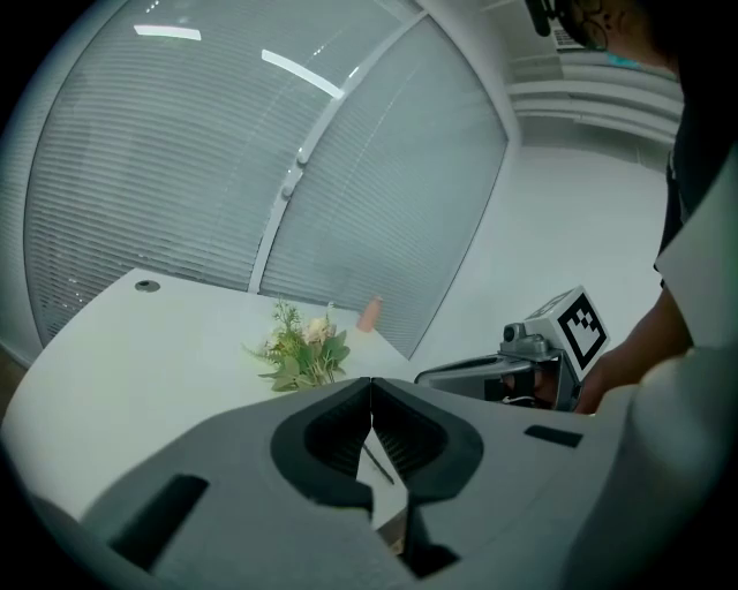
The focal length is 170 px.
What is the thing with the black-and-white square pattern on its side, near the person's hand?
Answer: A white cube with a printed marker
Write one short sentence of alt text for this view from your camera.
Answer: A gripper faces a white table with a bunch of flowers on it, while a person holds another device at the right.
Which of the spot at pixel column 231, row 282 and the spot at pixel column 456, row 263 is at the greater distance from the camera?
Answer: the spot at pixel column 456, row 263
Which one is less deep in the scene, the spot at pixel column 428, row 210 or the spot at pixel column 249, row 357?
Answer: the spot at pixel column 249, row 357
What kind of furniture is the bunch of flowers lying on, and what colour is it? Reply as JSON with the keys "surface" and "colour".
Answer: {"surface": "table", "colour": "white"}
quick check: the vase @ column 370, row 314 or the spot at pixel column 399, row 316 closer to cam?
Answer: the vase @ column 370, row 314
